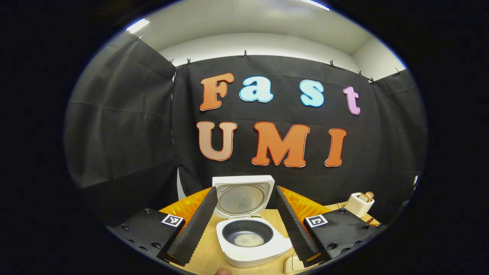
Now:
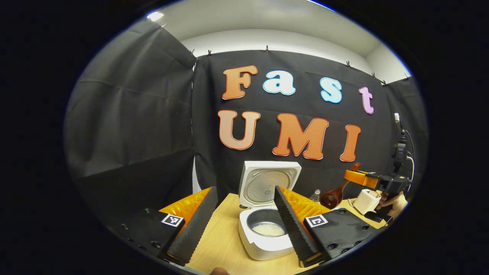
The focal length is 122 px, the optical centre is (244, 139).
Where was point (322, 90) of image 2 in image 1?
[302, 94]
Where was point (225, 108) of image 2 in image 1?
[203, 119]
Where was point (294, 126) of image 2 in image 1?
[272, 134]
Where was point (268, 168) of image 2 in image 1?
[237, 183]
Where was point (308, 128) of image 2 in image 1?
[287, 136]
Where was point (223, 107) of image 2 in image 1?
[201, 119]
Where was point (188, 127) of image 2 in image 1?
[170, 139]
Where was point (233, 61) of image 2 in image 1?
[211, 69]
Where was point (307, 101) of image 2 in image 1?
[286, 106]
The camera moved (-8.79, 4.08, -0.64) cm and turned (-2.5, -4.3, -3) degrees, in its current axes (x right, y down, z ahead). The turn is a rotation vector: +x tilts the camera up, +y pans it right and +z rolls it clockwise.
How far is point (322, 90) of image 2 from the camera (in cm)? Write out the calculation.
Match in image 1: (302, 94)
Lens distortion: too large to triangulate
Depth by eye ~ 67.9 cm
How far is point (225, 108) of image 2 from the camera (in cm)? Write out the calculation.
Match in image 1: (203, 119)
Lens distortion: too large to triangulate
Depth by eye ~ 86.7 cm
